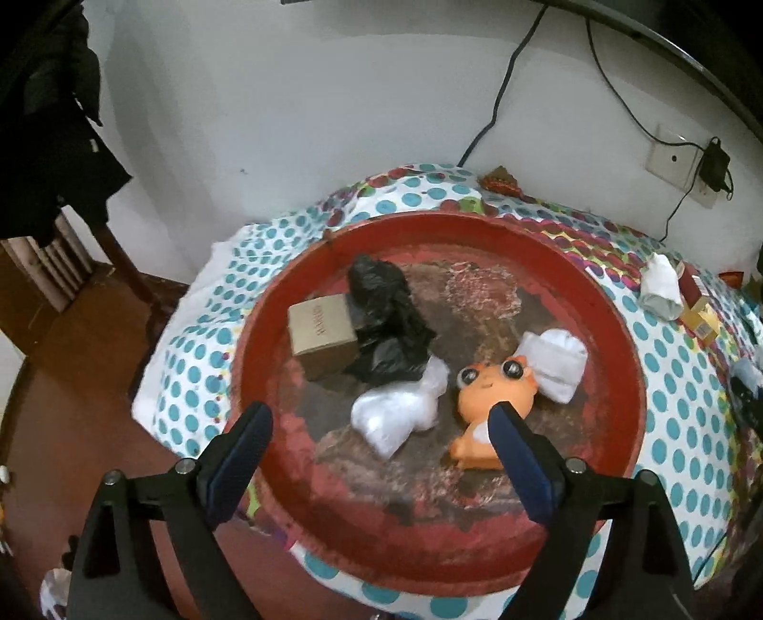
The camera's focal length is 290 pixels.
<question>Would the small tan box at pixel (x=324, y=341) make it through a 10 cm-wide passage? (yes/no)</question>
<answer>Yes</answer>
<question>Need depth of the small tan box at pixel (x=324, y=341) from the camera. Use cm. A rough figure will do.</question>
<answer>Roughly 19 cm</answer>
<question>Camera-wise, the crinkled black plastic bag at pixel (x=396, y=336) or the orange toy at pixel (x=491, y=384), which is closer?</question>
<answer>The orange toy</answer>
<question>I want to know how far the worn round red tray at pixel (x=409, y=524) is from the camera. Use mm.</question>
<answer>Roughly 159 mm</answer>
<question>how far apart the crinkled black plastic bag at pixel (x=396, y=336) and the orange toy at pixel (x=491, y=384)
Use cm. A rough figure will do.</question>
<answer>Roughly 7 cm</answer>
